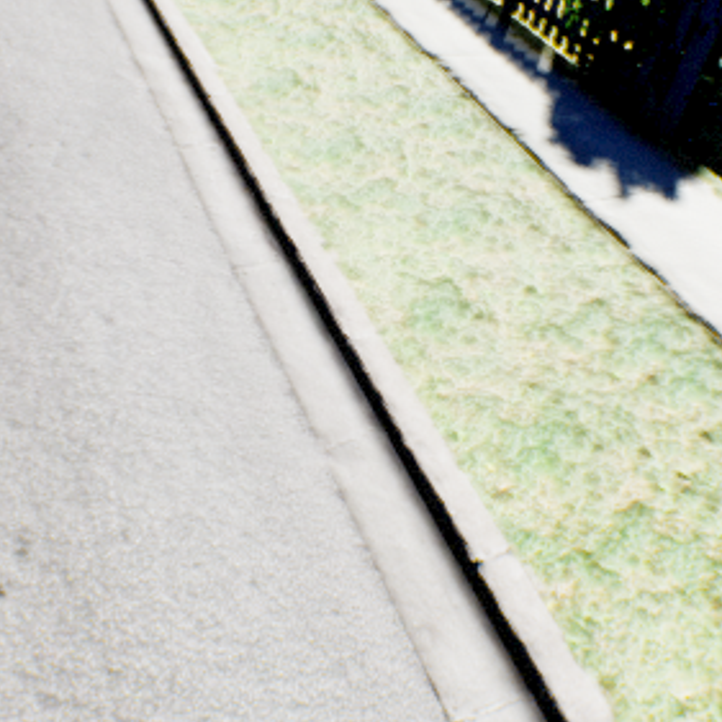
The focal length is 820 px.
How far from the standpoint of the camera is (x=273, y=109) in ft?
19.2

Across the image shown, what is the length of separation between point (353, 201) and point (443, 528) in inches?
91.1

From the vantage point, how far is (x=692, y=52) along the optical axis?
619 centimetres

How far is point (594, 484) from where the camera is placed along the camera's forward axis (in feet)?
12.8

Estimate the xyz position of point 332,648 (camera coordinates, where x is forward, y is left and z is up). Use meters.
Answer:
(3.29, 0.11, -1.06)

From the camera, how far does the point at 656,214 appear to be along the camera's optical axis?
565cm

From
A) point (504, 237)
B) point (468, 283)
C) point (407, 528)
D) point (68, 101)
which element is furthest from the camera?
point (68, 101)

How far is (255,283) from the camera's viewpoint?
4669 millimetres

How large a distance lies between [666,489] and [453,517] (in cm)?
106

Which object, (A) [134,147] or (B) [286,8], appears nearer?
(A) [134,147]

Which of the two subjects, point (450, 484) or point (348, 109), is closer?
point (450, 484)

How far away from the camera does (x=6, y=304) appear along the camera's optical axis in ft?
13.9

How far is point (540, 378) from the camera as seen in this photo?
14.2ft

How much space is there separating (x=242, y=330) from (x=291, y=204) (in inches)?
42.2

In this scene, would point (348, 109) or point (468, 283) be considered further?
point (348, 109)

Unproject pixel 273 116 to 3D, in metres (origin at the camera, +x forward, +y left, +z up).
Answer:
(5.79, 0.63, 1.79)

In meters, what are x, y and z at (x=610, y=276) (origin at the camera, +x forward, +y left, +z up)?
(5.04, -1.53, 0.55)

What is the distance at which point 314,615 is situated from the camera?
133 inches

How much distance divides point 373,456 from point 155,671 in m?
1.34

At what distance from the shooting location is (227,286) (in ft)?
15.1

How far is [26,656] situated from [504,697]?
175 centimetres

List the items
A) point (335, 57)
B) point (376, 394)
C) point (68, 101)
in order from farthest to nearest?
1. point (335, 57)
2. point (68, 101)
3. point (376, 394)

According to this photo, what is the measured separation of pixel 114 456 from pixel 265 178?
2246 millimetres
